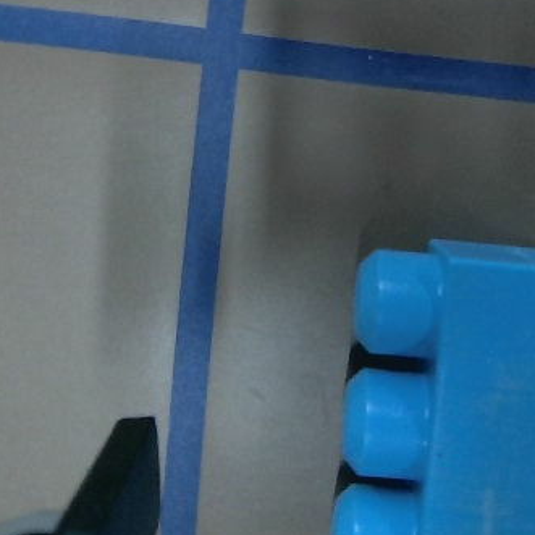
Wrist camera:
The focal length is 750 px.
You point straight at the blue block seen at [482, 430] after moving 23 millimeters to the right and 11 millimeters down.
